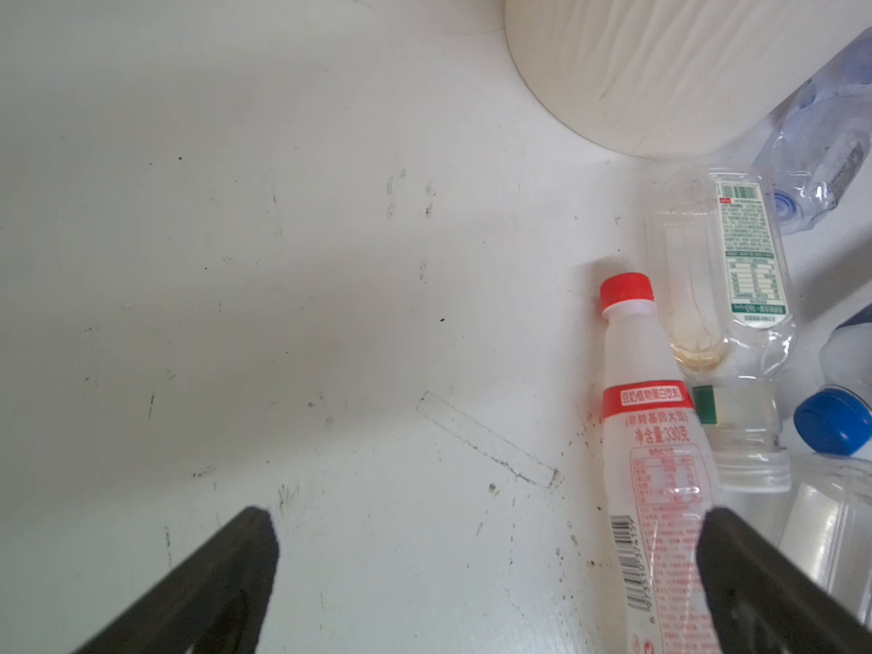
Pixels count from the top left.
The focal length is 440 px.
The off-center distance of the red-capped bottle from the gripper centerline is 3.1 inches to the right.
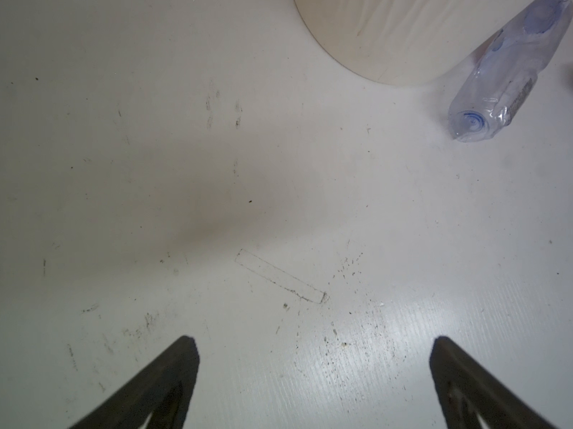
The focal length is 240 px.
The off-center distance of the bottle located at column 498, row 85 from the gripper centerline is 6.6 inches to the right.
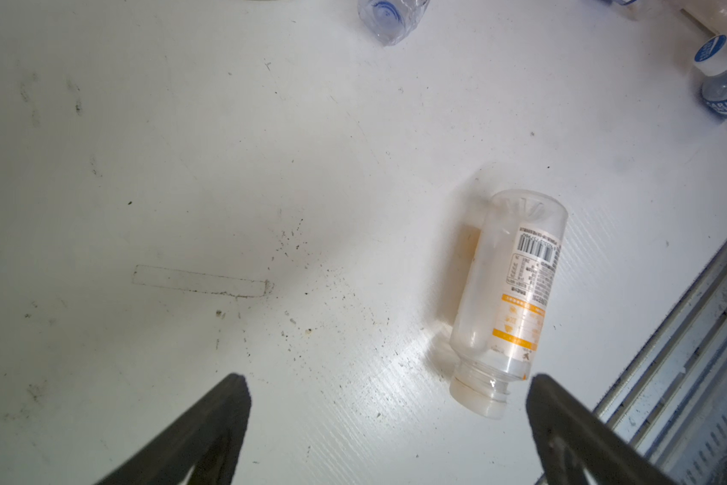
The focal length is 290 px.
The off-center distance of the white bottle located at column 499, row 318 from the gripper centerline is 2.8 inches to the right.
